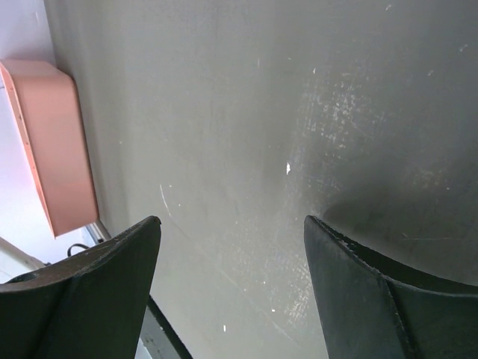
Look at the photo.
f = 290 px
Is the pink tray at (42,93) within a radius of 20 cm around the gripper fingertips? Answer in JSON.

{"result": false}

